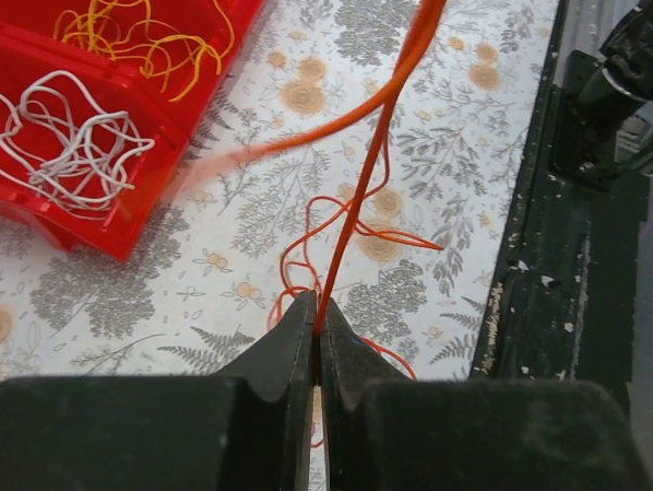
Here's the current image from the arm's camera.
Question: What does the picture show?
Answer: A dark gripper holds an orange cord above a patterned surface, next to a red container with white and yellow cords in it.

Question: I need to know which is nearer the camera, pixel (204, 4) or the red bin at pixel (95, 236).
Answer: red bin at pixel (95, 236)

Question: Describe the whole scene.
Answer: Two dark gripper fingers pinch an orange cord, with loops of it lying on a white surface printed with flowers and leaves. At the upper left is a red divided container with a tangled white cord in one section and a yellow one in another. Along the right side are a black rail and some dark mechanical parts.

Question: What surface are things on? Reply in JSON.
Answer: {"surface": "white covering with a grey and tan plant print"}

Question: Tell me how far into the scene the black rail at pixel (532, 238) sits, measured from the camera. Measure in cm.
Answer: 42.2

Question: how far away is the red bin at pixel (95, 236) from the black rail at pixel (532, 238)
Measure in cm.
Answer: 38.5

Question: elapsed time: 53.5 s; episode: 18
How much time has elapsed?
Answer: 53.5 s

